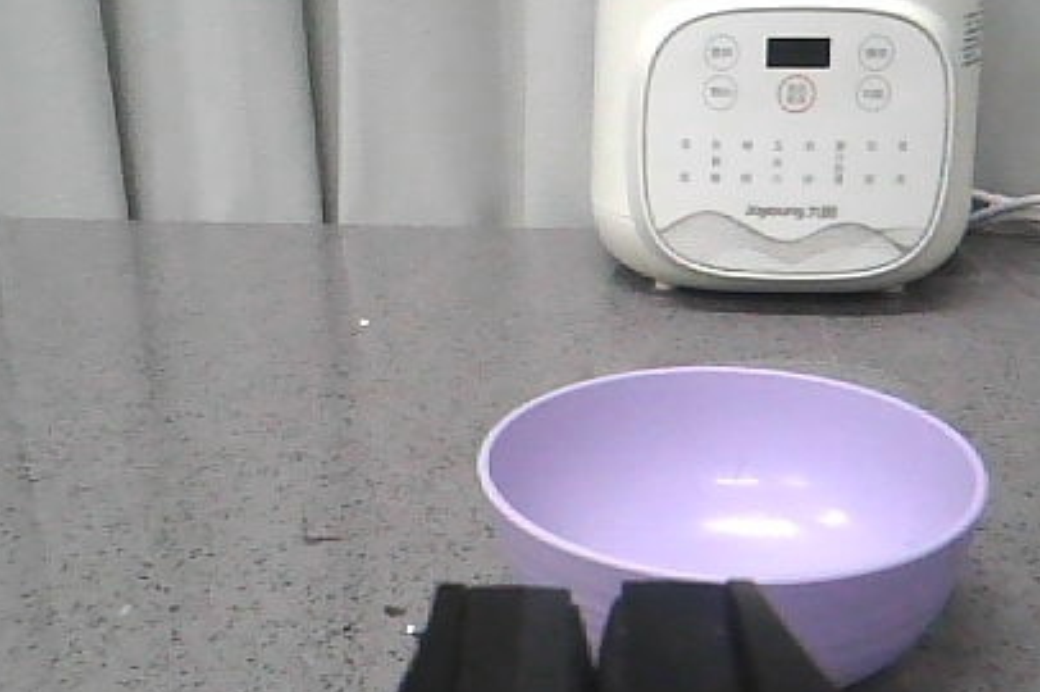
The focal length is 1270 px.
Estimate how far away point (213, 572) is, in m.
0.407
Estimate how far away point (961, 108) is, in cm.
62.2
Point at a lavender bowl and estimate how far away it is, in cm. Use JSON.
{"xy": [818, 488], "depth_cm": 38.4}
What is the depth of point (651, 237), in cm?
64.4
